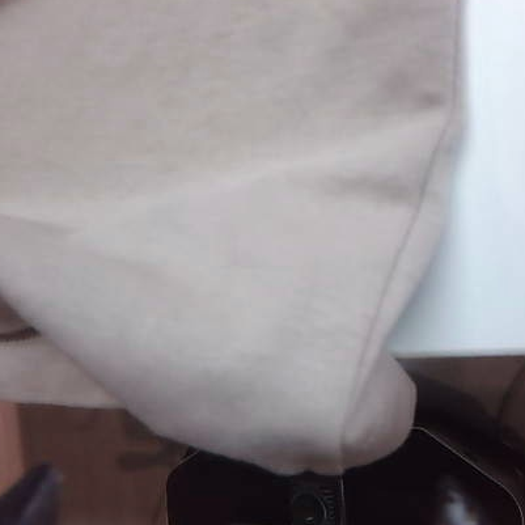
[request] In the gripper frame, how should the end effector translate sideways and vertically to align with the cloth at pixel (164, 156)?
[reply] left: 0.029 metres / up: 0.021 metres
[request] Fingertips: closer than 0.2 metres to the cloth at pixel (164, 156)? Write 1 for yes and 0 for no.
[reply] 1
